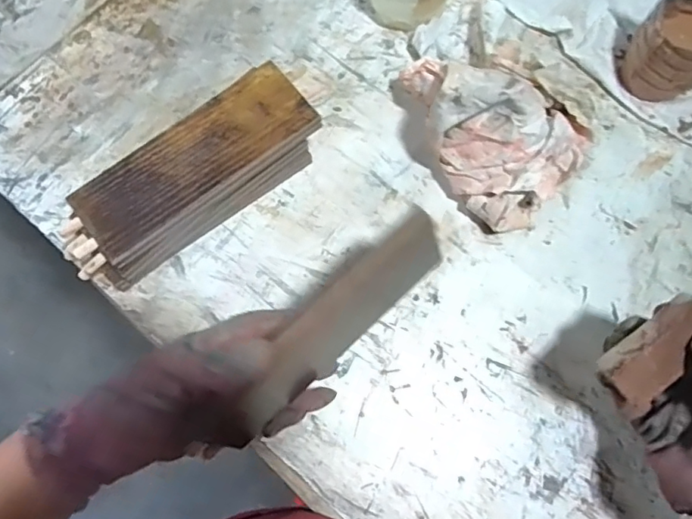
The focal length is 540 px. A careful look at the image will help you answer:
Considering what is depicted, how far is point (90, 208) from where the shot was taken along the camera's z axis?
39.2cm

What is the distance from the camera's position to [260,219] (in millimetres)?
454

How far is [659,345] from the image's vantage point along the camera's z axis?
311mm

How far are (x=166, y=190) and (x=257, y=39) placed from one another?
189 mm

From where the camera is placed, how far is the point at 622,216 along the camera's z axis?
1.487ft

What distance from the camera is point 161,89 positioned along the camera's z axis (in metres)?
0.49

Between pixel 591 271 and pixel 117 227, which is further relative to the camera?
pixel 591 271

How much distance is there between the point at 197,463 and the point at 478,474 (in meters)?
1.06

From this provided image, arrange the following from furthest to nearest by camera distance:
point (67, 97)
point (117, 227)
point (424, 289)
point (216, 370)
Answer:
point (67, 97) > point (424, 289) > point (117, 227) > point (216, 370)

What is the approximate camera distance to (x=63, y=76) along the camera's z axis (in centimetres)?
49.2

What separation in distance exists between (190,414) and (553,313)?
0.29 metres

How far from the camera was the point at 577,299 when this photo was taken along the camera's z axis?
43.3 centimetres

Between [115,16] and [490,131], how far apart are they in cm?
36.0

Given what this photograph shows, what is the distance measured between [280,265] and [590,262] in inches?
10.09

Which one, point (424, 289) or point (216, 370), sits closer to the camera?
point (216, 370)

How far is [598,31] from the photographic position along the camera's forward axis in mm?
482

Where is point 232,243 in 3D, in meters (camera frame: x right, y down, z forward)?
(-0.093, -0.013, 0.449)

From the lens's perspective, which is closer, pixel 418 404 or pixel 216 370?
pixel 216 370

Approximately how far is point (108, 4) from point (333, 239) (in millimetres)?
306

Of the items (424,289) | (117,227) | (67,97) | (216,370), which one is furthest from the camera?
(67,97)

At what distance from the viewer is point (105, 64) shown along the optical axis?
493mm

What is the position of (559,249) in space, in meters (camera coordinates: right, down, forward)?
(0.179, -0.009, 0.447)

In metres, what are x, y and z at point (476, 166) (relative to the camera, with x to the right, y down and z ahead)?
(0.102, -0.073, 0.419)
